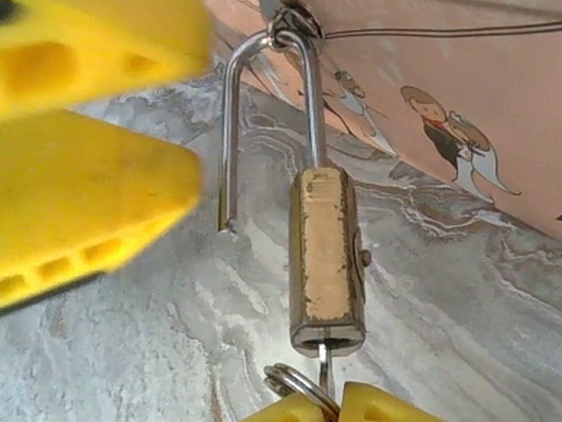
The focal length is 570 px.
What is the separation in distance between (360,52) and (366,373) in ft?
0.242

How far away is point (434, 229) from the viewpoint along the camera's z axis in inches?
5.82

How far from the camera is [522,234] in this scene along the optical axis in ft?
0.433

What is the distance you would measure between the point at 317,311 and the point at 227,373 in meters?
0.079

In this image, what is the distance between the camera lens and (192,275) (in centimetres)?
18.9

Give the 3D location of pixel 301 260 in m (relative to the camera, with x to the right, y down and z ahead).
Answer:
(0.003, 0.008, 0.091)

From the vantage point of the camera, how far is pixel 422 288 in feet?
0.455

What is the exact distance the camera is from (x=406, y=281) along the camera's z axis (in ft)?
0.468

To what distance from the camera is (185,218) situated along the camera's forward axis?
21.1 centimetres

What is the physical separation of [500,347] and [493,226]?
0.106 feet

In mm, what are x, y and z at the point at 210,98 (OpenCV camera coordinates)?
(-31, -50, 257)

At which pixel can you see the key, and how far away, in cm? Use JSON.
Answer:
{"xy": [324, 353], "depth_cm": 8.9}

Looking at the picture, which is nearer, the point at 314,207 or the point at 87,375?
the point at 314,207

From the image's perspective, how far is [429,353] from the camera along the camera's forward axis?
5.02 inches

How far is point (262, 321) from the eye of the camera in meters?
0.161

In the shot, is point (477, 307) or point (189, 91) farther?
point (189, 91)

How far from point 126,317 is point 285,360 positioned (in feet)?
0.231

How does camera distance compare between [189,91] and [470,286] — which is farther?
[189,91]
